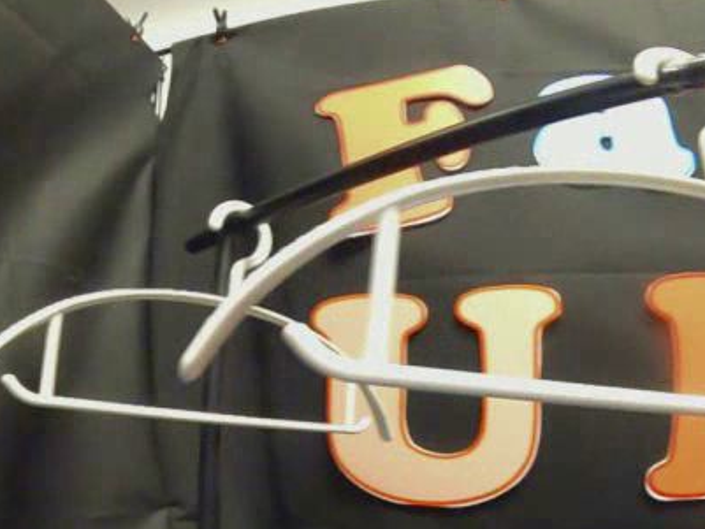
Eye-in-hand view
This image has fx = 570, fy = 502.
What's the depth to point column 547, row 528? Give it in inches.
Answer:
23.7
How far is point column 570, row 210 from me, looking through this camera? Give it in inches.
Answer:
28.1
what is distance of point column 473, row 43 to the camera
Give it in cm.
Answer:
86.8
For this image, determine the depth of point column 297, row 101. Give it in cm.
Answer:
91.7
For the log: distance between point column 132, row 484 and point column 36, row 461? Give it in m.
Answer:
0.197
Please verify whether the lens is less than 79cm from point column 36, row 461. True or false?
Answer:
True.
